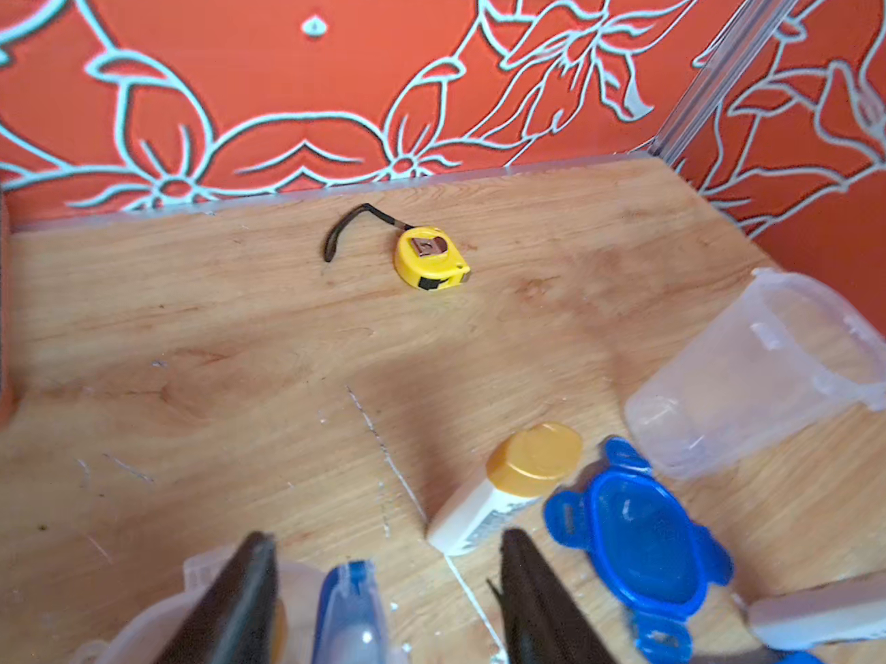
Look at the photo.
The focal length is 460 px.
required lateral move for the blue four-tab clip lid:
right
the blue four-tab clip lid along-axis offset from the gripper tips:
12.8 centimetres
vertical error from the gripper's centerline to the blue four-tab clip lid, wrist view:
down 18.6 centimetres
